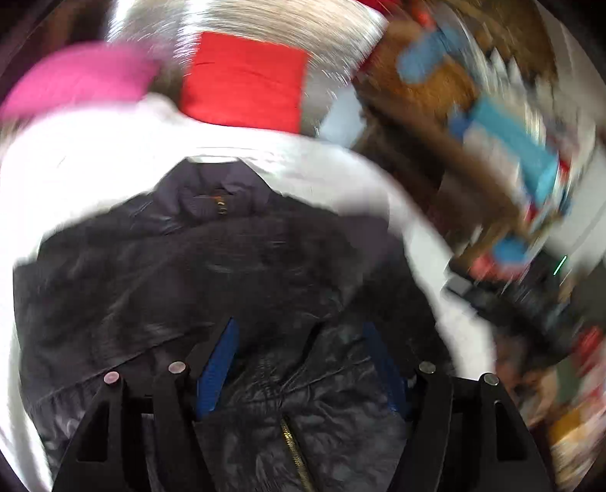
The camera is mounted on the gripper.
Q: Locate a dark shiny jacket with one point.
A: <209, 272>
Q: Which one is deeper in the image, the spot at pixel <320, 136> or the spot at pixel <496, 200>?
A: spot at pixel <320, 136>
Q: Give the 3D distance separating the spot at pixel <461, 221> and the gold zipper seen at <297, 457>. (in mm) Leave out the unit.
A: 813
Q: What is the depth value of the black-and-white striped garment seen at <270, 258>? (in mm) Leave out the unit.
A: not in frame
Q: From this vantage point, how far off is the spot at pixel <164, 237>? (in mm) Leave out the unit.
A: 234
